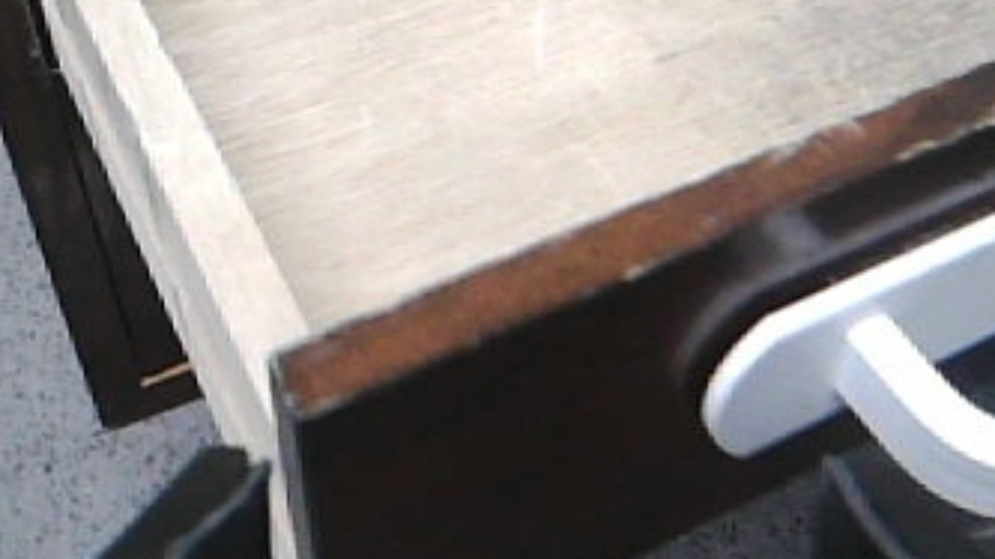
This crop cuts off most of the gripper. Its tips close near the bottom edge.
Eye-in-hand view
Relative to the end effector, the white handle at x=987, y=464 falls on the right.
Projected onto the approach axis, the distance from the fingertips to the white handle at x=987, y=464 comes to 6.3 centimeters.
